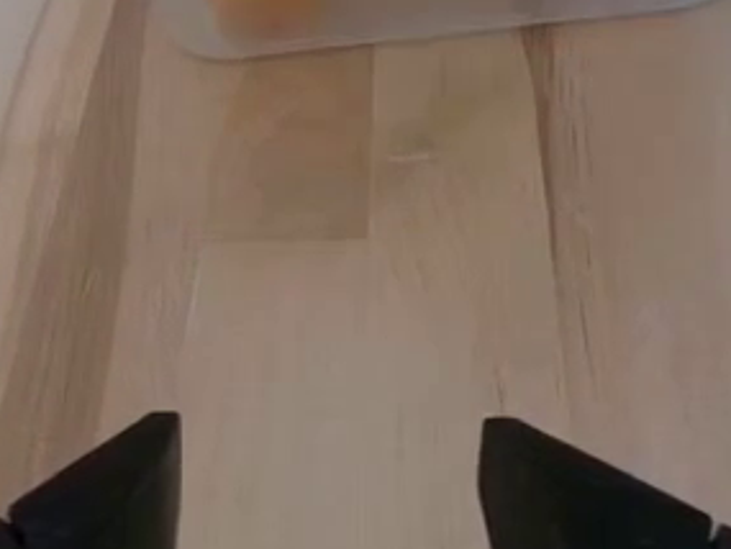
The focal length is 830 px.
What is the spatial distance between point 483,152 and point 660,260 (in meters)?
0.055

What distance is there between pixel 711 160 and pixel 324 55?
0.114m

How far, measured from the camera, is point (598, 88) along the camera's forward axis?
0.803 feet

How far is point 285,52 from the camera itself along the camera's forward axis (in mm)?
262

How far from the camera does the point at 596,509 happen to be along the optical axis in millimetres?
79

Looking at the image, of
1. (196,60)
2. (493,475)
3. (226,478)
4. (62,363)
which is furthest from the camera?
(196,60)

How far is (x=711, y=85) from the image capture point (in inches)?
9.52

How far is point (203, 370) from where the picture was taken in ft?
0.662

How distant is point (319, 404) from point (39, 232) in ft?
0.328

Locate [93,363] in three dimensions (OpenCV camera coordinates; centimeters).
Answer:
(-7.0, 2.3, 20.5)

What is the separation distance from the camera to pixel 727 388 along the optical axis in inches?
7.52

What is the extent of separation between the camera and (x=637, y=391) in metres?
0.192

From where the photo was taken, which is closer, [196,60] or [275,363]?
[275,363]

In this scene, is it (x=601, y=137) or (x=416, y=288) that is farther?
(x=601, y=137)

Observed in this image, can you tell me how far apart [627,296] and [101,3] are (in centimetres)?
20.2

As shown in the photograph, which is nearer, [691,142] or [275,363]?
[275,363]

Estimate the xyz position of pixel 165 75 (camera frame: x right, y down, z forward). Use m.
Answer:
(-0.064, -0.064, 0.264)

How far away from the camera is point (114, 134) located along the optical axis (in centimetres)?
25.1

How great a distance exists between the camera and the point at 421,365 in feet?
0.653

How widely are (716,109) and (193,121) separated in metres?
0.147

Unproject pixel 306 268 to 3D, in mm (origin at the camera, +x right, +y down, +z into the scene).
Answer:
(-16, -2, 217)

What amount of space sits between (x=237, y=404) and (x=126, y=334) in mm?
37

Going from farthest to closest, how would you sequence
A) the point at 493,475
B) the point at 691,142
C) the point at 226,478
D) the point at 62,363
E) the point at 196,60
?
1. the point at 196,60
2. the point at 691,142
3. the point at 62,363
4. the point at 226,478
5. the point at 493,475
